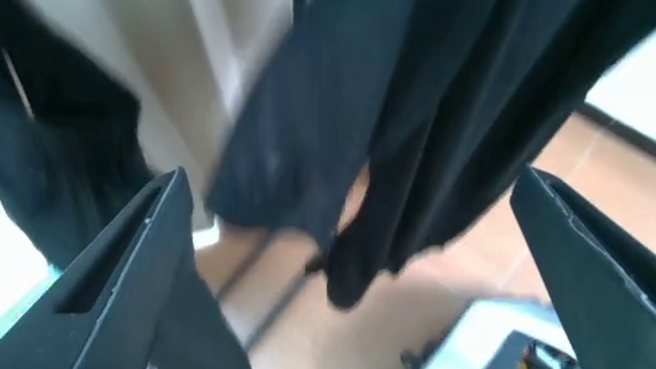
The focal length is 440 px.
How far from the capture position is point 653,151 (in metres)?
1.441

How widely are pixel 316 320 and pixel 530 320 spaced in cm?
57.0

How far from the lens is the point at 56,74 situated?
40.0cm

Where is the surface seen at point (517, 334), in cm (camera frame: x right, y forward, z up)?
(44.1, 99.6, -35.1)

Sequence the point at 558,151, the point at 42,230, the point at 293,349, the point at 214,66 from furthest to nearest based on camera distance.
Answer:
1. the point at 558,151
2. the point at 293,349
3. the point at 214,66
4. the point at 42,230

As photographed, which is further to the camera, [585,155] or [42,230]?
[585,155]

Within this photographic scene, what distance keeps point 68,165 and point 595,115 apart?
1672 millimetres

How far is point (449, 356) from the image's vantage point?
3.225 feet

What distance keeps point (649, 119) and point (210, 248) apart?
146.8 centimetres

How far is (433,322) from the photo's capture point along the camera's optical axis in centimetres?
123.1

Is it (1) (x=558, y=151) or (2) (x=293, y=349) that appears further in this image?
(1) (x=558, y=151)

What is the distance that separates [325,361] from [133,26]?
0.951m

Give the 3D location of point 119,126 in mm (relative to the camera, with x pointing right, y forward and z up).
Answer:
(-170, 352, 47)

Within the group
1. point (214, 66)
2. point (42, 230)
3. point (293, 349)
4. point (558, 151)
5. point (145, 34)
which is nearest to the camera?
point (42, 230)

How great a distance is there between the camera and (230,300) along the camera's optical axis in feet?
4.202

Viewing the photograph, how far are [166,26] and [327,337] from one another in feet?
2.965

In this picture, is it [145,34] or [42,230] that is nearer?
[42,230]

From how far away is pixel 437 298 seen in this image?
4.159 feet

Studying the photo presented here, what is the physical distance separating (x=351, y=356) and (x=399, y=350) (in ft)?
0.445

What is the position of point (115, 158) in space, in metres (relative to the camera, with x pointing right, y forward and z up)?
(-0.173, 0.351, 0.021)

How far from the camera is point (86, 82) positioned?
1.328 feet

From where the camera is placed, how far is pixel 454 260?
1.326 m

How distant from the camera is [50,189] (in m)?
0.270
